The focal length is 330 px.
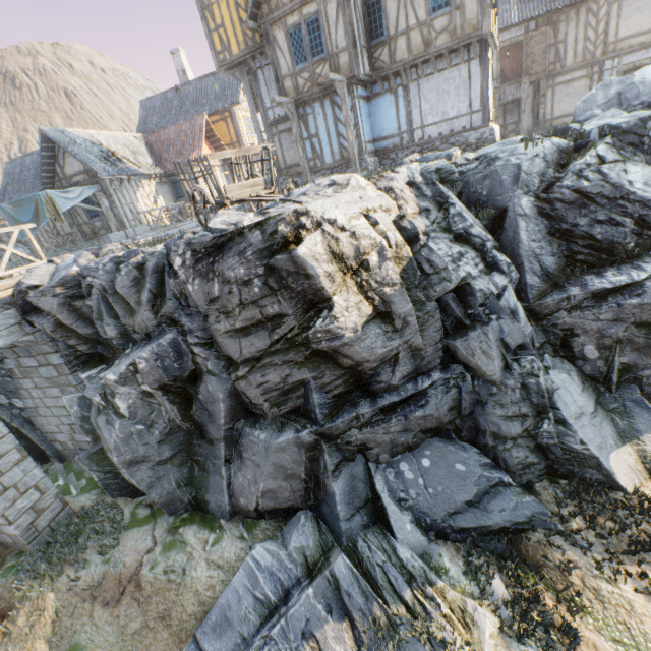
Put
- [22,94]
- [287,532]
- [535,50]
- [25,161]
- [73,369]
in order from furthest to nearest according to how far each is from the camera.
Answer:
[22,94], [25,161], [535,50], [73,369], [287,532]

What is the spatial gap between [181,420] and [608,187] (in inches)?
483

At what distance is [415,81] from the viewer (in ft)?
45.4

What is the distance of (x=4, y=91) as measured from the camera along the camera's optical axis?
75.2m

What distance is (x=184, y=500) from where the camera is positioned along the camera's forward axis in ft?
28.2

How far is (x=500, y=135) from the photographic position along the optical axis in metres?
21.1

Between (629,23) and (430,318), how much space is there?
22.8 m

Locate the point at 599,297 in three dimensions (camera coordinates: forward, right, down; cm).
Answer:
(815, 686, -70)

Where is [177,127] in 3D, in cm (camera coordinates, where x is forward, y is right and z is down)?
(2320, -1055, -1410)

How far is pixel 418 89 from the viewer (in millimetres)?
13867

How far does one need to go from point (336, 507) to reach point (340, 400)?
2.44m

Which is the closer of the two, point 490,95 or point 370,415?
point 370,415

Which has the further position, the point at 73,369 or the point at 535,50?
the point at 535,50

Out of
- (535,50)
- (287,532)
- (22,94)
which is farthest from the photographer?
(22,94)

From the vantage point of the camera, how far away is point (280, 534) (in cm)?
790

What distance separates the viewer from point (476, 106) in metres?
13.3

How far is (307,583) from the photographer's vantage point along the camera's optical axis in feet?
22.0

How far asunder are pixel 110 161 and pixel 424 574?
24905 millimetres

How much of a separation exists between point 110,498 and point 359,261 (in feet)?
32.2

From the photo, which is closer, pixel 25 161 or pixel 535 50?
pixel 535 50

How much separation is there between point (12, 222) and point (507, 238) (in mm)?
22873

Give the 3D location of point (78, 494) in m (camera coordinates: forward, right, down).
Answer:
(9.96, -7.55, 5.18)

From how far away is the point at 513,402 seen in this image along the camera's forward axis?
24.8ft
